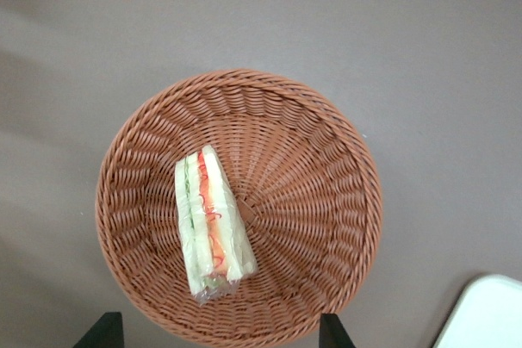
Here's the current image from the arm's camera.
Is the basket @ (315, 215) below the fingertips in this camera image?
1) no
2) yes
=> 1)
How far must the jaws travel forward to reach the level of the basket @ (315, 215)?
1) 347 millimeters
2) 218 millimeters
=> 2)
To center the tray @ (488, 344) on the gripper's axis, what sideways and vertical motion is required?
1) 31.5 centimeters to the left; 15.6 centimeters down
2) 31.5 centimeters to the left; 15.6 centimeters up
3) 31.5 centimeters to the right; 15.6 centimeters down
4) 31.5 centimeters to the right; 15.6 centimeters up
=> 3)
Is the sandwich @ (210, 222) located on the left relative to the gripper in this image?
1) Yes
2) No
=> 1)
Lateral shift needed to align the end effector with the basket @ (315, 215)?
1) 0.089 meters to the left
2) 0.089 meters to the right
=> 2)
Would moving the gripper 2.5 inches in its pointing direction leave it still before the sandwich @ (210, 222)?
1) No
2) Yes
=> 2)
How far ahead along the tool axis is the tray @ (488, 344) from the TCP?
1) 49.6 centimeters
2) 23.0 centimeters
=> 2)
